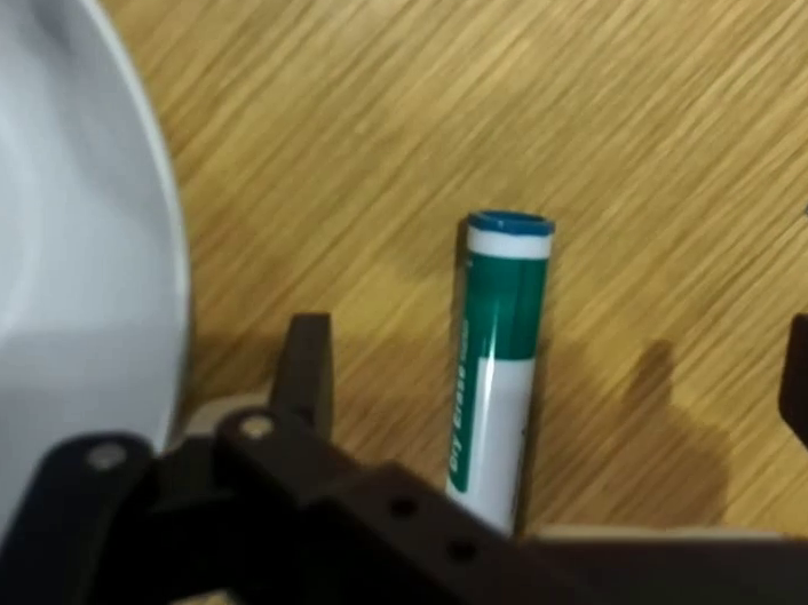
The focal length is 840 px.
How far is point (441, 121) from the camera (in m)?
0.191
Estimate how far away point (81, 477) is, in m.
0.103
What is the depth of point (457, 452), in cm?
19.6
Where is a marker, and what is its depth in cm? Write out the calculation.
Pixel: (511, 238)
Edge pixels: (457, 366), (532, 375)
Size in the image = √((532 - 457)² + (375 - 366)²) = 76 px
Physical size ≈ 1.7 cm
Distance = focal length · physical size / size in the image = 840 · 1.7 / 76 = 18.8 cm
